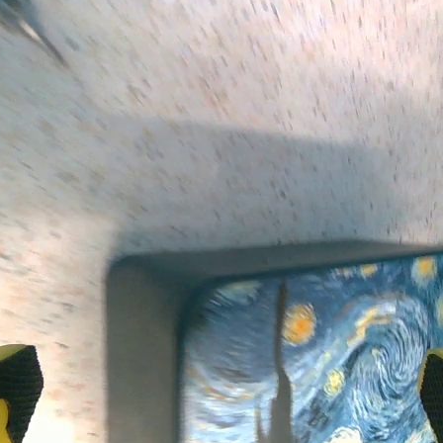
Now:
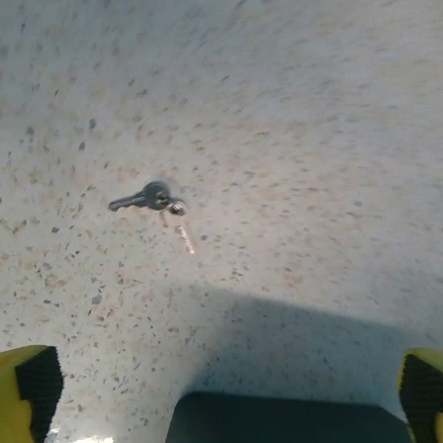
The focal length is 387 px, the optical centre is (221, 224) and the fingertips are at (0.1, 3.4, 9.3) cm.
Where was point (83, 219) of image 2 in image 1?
out of view
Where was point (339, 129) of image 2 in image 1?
out of view
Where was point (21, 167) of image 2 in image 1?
out of view
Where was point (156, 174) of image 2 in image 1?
out of view
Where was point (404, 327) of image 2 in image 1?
[364, 146]
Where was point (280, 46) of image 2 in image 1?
out of view
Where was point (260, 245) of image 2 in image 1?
[158, 53]
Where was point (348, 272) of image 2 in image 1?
[281, 83]
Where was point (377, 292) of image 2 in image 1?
[322, 105]
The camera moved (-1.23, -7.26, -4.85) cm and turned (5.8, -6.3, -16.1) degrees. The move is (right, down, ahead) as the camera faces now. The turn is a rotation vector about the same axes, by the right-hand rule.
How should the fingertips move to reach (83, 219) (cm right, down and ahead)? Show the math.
Same point in image 1: out of view, so can't triangulate
Depth ≈ 18.1 cm
Right of the camera = (x - centre x) · depth / focal length = (83 - 221) · 18.1 / 387 = -6.5 cm
Down from the camera = (y - centre y) · depth / focal length = (219 - 224) · 18.1 / 387 = -0.2 cm
Offset = (right, down, depth) - fingertips = (-6.5, -0.2, 18.1) - (0.1, 3.4, 9.3) = (-6.6, -3.6, 8.8) cm
Would closing now pinch that exact spot? no
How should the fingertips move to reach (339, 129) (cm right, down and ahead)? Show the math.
Same point in image 1: out of view, so can't triangulate
Depth ≈ 24.1 cm
Right of the camera = (x - centre x) · depth / focal length = (339 - 221) · 24.1 / 387 = 7.3 cm
Down from the camera = (y - centre y) · depth / focal length = (129 - 224) · 24.1 / 387 = -5.9 cm
Offset = (right, down, depth) - fingertips = (7.3, -5.9, 24.1) - (0.1, 3.4, 9.3) = (7.2, -9.3, 14.8) cm
Would closing now pinch that exact spot? no
